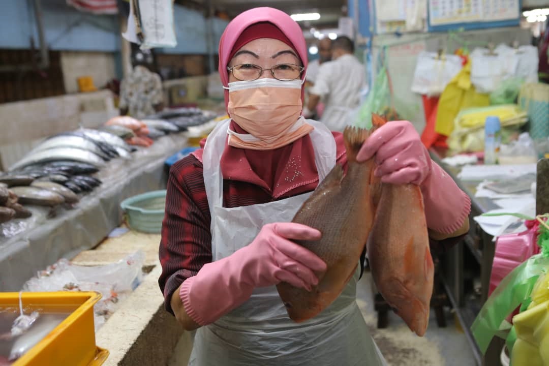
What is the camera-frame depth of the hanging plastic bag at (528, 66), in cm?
437.5
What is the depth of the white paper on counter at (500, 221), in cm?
252.7
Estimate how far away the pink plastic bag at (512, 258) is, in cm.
202.7
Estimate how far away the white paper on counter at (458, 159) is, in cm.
396.3
